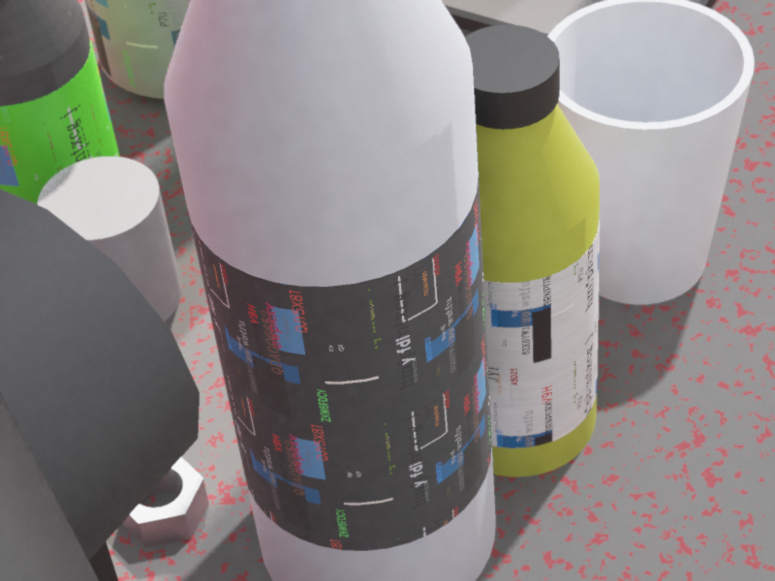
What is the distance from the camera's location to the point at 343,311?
435mm

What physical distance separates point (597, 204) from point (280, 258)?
12.4 centimetres

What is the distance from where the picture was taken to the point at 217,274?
44.5 centimetres

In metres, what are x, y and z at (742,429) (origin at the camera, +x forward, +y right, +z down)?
(0.579, 0.118, 0.046)

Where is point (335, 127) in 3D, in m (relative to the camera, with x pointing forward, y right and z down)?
(0.398, -0.012, -0.037)

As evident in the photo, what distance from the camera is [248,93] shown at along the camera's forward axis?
39.8 cm

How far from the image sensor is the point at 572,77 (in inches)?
23.70

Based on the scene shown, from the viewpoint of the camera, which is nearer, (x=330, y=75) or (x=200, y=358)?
(x=330, y=75)

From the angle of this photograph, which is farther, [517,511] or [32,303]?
[517,511]

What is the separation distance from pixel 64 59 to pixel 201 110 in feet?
0.70

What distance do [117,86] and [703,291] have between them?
264 mm

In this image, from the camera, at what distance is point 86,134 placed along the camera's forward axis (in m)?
0.63

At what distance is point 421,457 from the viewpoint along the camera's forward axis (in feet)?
1.59

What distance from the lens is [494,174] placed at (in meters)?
0.49

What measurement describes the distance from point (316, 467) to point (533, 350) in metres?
0.09

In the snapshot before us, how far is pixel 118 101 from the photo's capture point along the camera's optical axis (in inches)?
28.49

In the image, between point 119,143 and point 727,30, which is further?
point 119,143

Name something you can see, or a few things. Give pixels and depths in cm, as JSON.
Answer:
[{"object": "cup", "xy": [656, 160], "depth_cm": 56.1}, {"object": "nut", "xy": [173, 514], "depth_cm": 55.4}]
